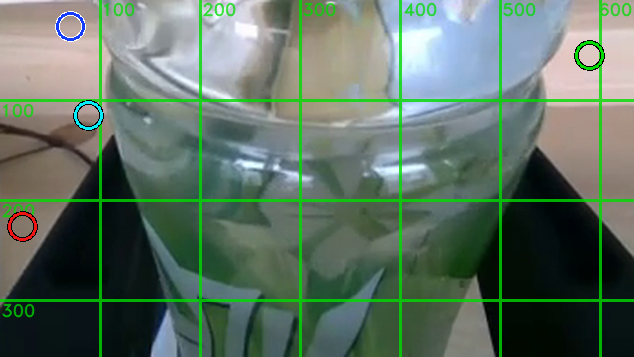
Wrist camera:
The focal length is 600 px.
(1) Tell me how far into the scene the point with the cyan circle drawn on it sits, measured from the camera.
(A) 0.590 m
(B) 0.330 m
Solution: A
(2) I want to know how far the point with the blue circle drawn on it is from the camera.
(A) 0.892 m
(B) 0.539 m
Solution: B
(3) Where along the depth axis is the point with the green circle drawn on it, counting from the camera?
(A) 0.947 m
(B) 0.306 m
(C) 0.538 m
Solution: C
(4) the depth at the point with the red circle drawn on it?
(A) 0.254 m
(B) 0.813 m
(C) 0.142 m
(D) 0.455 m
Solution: D
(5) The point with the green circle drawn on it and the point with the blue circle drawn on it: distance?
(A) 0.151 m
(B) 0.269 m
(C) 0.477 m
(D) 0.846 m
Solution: C
